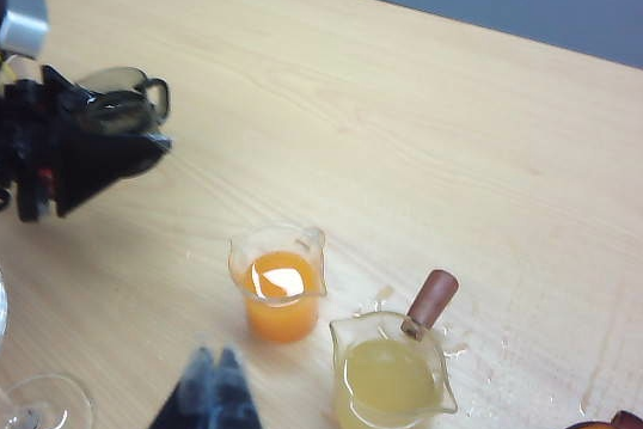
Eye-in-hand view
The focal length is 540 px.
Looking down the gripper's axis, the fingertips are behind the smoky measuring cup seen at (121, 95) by 28 cm.
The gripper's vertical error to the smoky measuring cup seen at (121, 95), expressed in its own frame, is 9 cm down.
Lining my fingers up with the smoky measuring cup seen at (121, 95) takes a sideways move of 10 cm to the left.
